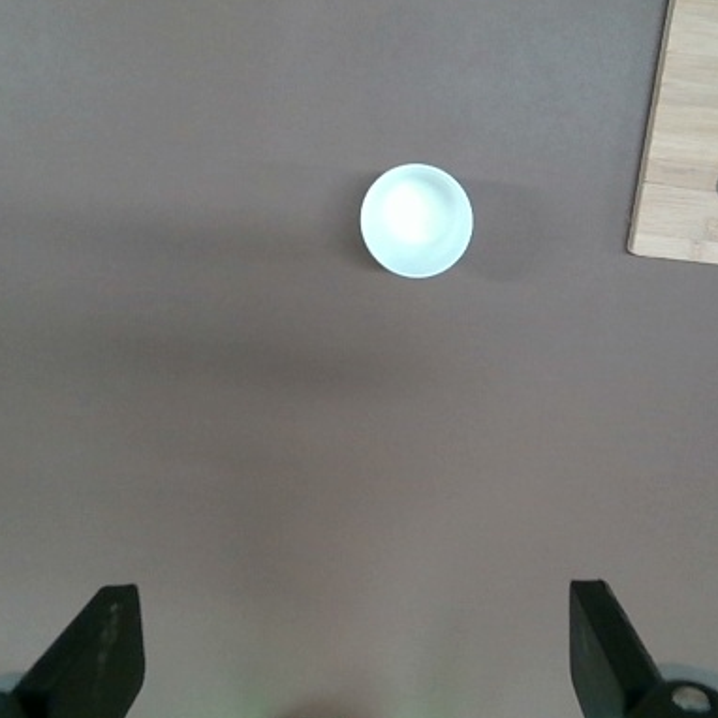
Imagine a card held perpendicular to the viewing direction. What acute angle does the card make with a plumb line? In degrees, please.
about 73°
